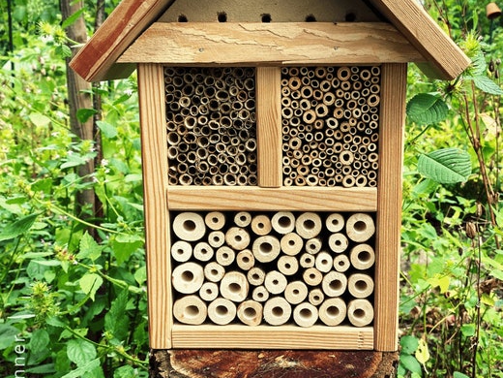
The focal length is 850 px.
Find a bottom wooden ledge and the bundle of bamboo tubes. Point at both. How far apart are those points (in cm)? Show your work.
Bottom wooden ledge: pixel (270, 337), depth ≈ 86.3 cm
Bundle of bamboo tubes: pixel (274, 267), depth ≈ 88.3 cm
Offset in the image plane ≈ 6.8 cm
Depth offset = 88.3 - 86.3 = 2.0 cm
Distance = √(offset in the image plane² + depth offset²) = √(6.8² + 2.0²) = 7.1 cm
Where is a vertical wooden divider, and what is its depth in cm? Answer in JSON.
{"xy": [390, 204], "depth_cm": 84.0}
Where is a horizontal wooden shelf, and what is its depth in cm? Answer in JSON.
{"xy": [270, 43], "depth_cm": 80.7}
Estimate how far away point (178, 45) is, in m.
0.810
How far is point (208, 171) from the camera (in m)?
0.849
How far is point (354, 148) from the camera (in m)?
0.841
